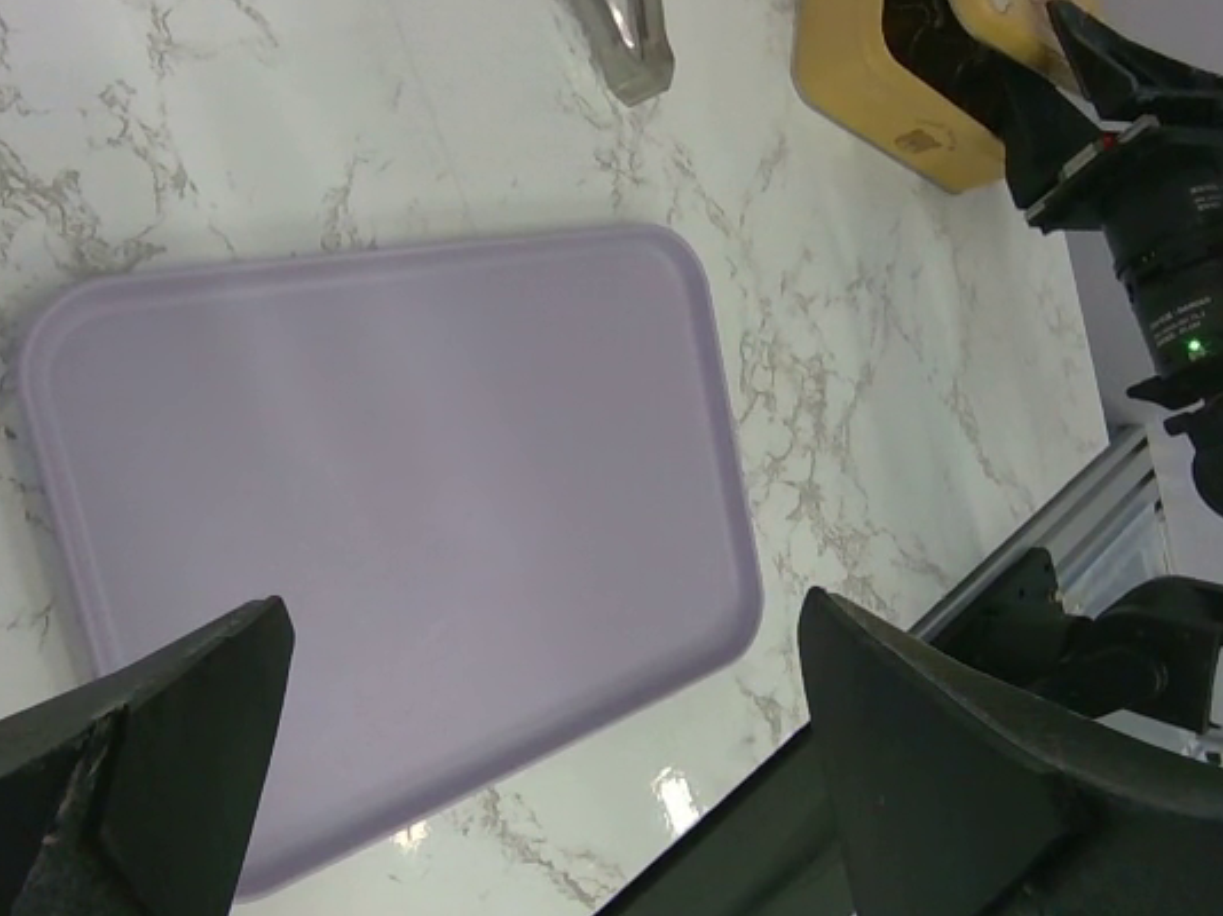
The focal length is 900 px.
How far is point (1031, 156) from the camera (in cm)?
48.3
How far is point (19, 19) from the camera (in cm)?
28.9
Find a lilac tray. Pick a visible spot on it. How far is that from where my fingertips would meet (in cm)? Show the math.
Where the fingertips would meet: at (539, 613), depth ≈ 14.9 cm
Lilac tray: at (461, 447), depth ≈ 37.8 cm
Forward = object depth - fingertip depth = 37.8 - 14.9 = 22.9 cm
Right of the fingertips ≈ -3.5 cm
Down from the fingertips ≈ -4.1 cm
Total distance = sqrt(forward^2 + right^2 + down^2) = sqrt(22.9^2 + (-3.5)^2 + (-4.1)^2) = 23.5 cm
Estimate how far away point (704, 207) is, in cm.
46.4
